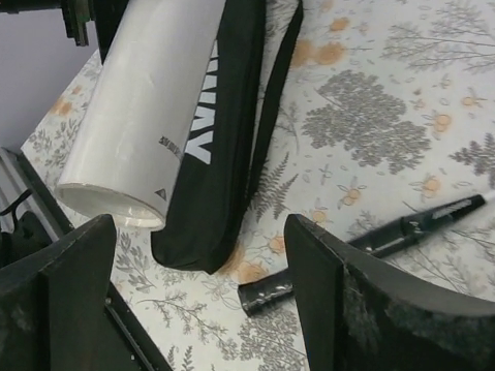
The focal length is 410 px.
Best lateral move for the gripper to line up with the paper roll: left.
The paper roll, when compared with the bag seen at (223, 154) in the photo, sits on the left.
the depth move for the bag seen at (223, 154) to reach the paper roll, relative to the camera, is closer
